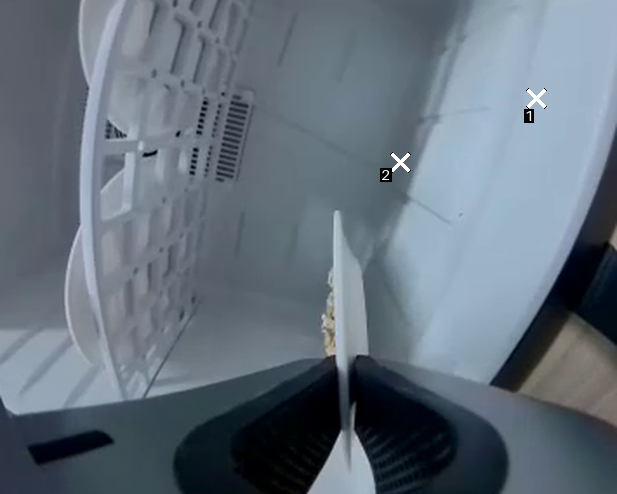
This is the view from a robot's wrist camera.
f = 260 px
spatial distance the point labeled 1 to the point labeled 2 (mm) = 140
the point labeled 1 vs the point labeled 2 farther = point labeled 2
